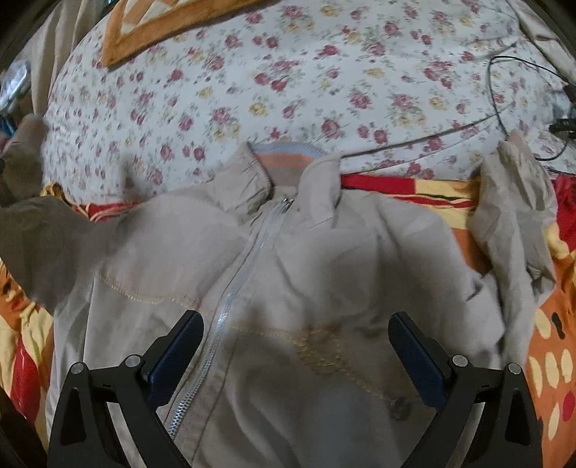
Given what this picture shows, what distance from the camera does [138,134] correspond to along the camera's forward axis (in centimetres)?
31.7

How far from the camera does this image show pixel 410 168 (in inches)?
10.94

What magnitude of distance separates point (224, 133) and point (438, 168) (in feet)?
1.022

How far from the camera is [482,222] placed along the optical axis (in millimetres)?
162

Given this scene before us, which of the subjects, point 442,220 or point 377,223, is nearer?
point 442,220

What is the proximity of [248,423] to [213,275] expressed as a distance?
0.402 feet

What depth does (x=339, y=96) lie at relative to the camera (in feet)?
0.862

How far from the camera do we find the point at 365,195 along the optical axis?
0.238m

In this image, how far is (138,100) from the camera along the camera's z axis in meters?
0.306

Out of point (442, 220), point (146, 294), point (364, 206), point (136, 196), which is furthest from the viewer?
point (136, 196)

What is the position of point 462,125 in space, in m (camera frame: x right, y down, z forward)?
(0.248, -0.161, 0.231)

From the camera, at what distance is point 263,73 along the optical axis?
276 mm

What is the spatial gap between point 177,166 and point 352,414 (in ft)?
1.224

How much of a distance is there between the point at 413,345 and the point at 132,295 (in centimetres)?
22.7

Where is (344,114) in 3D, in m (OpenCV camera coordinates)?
(0.073, -0.157, 0.266)

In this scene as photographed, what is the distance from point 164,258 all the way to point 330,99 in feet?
0.921

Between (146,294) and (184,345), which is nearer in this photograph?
(184,345)

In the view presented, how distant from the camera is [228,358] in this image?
13.6 cm

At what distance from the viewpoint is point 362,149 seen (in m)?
0.274

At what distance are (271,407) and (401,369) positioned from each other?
7.7cm

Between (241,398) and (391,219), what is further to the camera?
(391,219)

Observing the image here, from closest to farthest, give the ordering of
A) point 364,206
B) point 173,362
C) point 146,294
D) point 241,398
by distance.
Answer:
1. point 173,362
2. point 241,398
3. point 146,294
4. point 364,206

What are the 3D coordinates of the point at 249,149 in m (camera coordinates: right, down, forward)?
(-0.049, -0.109, 0.280)
